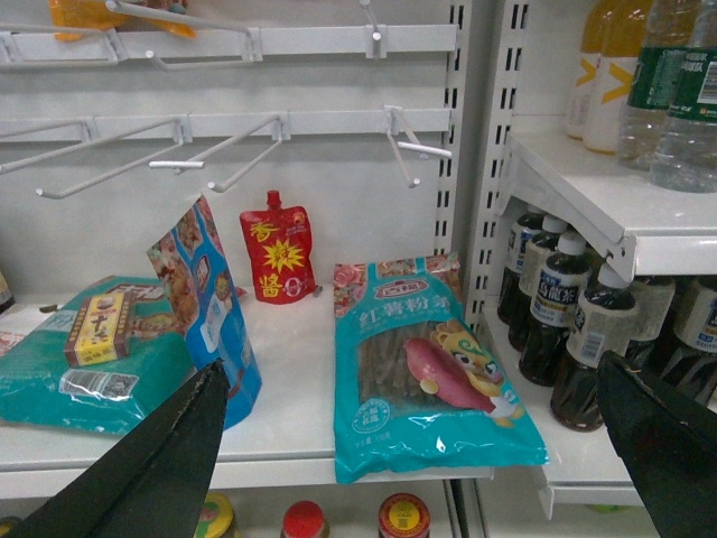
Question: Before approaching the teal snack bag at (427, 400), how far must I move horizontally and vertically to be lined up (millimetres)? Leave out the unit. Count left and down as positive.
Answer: -54, 275

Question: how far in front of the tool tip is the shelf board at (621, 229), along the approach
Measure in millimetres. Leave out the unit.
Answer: 240

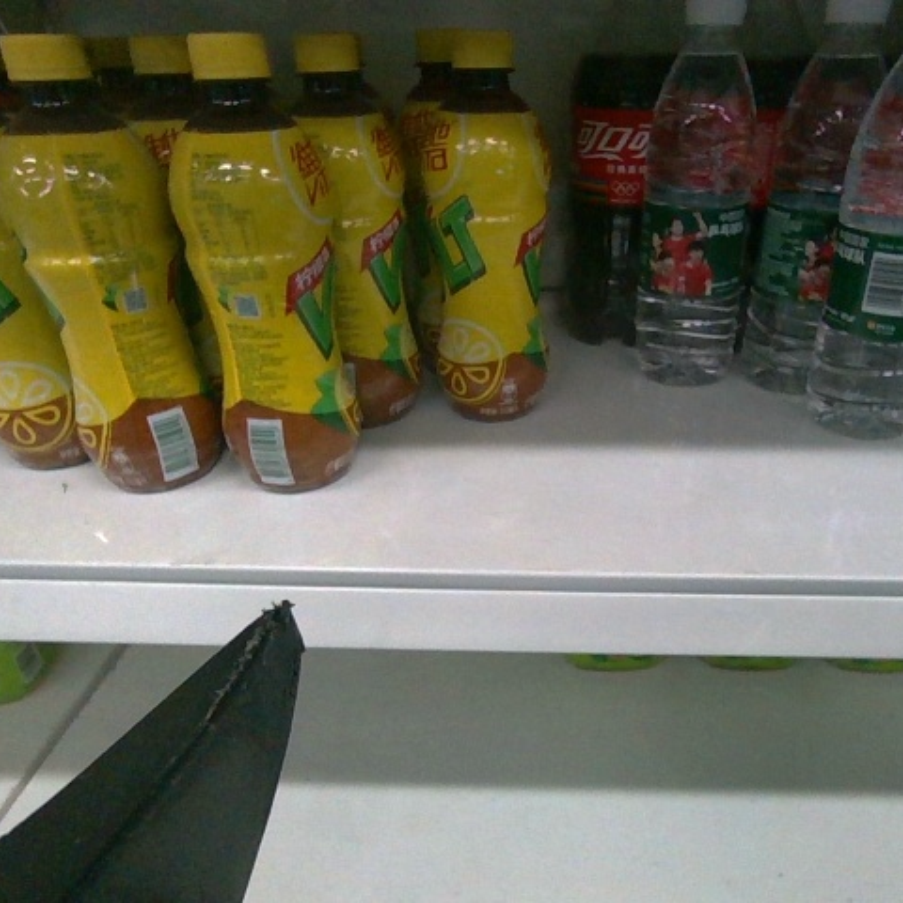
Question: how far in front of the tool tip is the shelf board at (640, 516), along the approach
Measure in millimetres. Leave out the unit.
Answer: 234

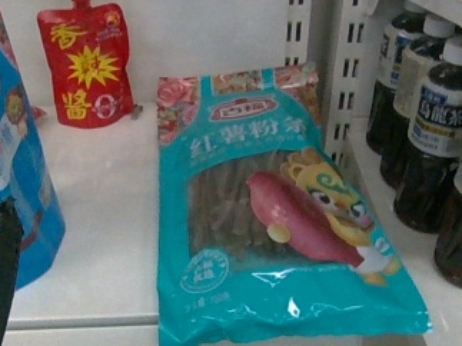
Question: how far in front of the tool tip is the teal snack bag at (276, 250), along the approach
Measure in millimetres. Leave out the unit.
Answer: 261

